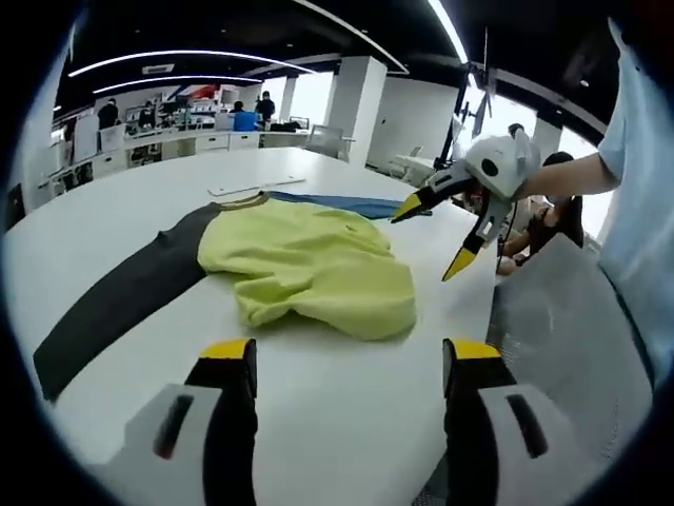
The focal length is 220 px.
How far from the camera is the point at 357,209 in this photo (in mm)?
504

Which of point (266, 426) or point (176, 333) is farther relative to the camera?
point (176, 333)

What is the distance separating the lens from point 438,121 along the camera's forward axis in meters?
3.993

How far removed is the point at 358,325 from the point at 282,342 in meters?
0.075

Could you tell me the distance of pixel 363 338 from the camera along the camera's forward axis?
0.691ft

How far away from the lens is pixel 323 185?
63.5cm

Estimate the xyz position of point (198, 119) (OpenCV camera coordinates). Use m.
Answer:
(-3.667, -3.124, 3.860)

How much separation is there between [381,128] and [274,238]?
5.173 metres

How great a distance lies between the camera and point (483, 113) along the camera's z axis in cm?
121.0

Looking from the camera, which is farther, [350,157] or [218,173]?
[350,157]

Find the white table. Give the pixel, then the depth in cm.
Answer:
(316,401), 14.4 cm

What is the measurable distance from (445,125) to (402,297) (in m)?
5.032

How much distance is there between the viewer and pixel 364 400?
0.498 ft

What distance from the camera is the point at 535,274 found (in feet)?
0.836

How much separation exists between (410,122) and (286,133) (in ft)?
10.150

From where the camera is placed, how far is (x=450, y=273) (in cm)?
24.5

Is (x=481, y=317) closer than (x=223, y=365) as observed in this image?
No

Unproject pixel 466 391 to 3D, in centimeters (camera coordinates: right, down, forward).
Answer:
(4.4, 5.4, 6.1)
